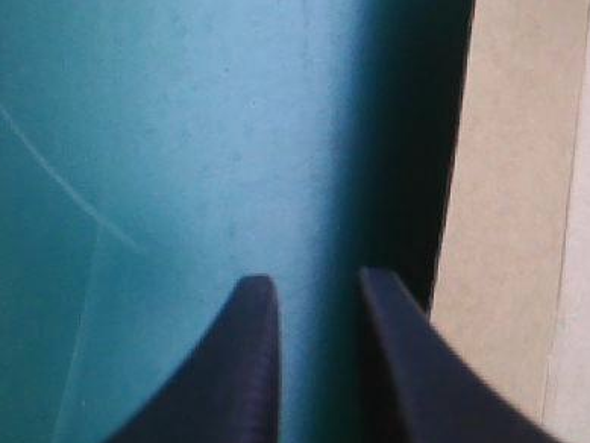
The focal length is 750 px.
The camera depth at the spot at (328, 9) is 0.289 m.
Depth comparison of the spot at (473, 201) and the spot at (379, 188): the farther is the spot at (379, 188).
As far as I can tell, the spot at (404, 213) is 0.298 m from the camera.
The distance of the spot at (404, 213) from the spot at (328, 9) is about 0.086 m.
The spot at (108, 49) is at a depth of 0.267 m.
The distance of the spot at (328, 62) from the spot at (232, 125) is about 0.046 m.
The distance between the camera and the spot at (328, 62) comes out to 0.289 m.
